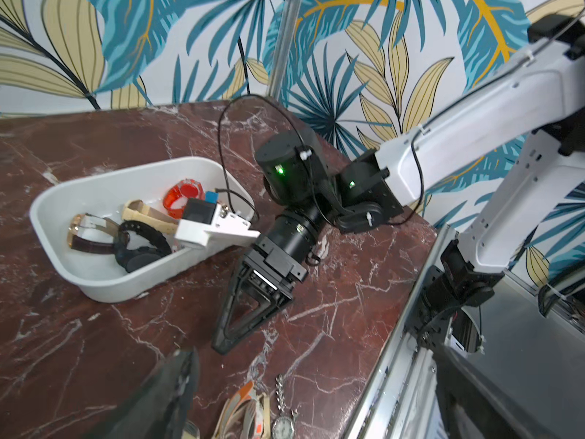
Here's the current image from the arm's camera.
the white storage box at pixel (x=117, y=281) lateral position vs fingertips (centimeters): 21.3 to the left
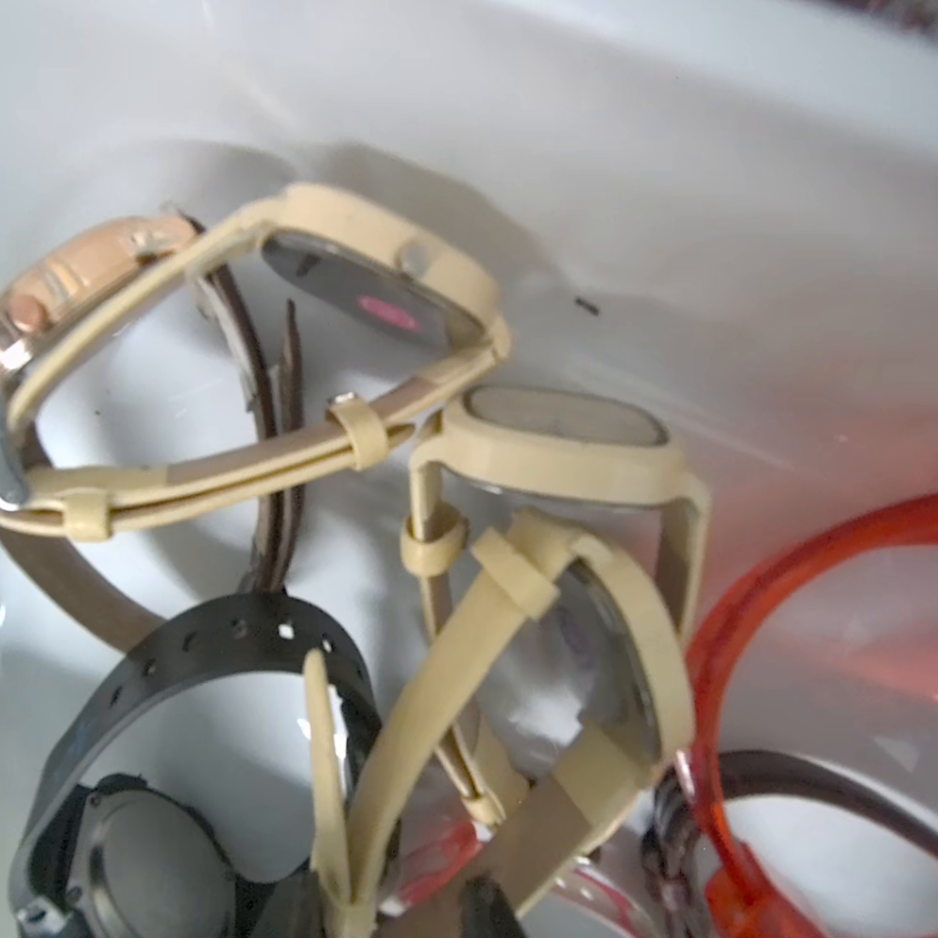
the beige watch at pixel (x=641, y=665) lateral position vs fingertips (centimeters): 3.5 to the right
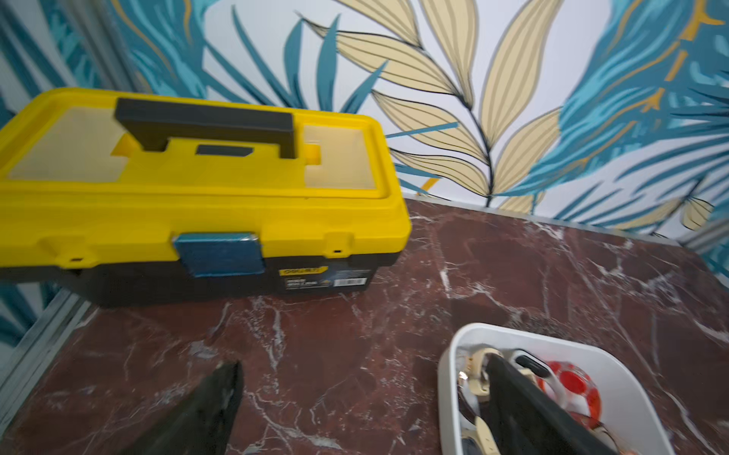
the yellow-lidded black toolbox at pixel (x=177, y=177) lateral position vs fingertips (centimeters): 15.6 to the left
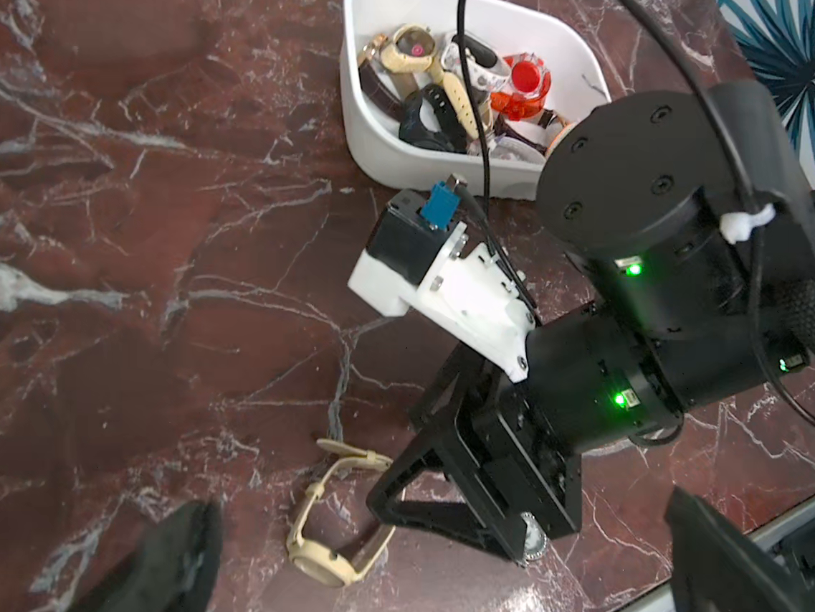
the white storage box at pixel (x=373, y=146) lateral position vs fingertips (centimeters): 4.8 to the left
